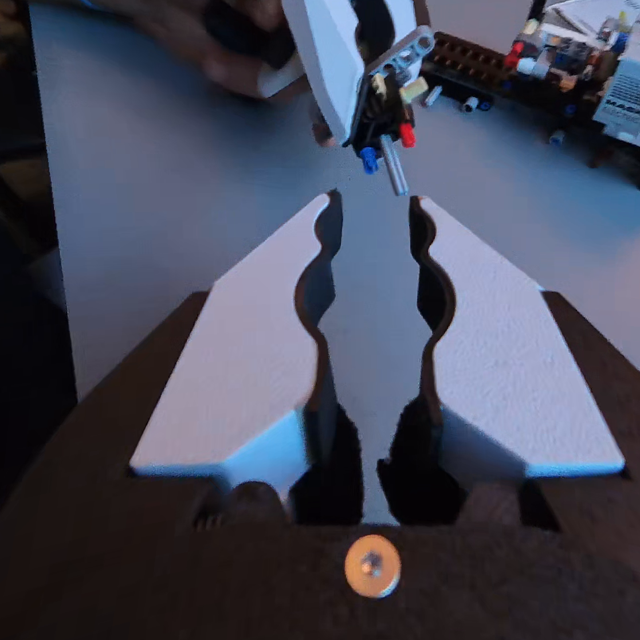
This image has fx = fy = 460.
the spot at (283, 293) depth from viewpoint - 9.6 cm
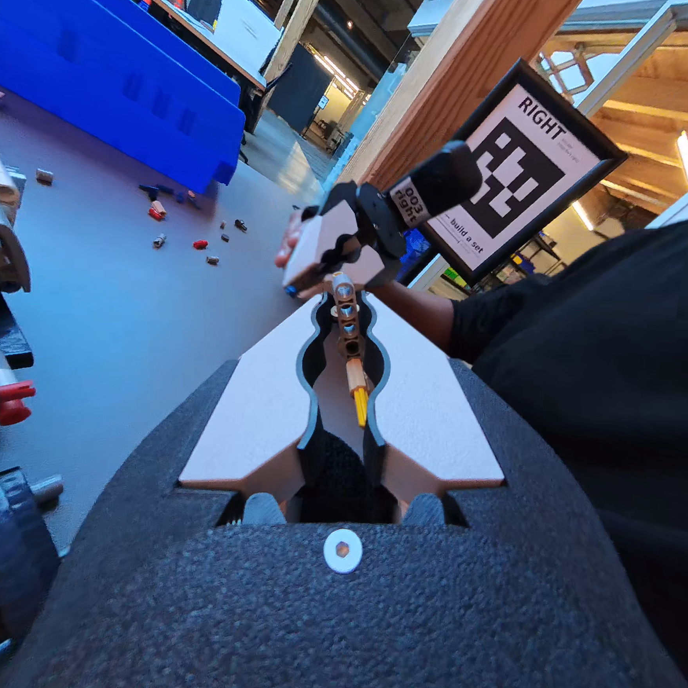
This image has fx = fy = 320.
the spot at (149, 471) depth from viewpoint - 6.7 cm
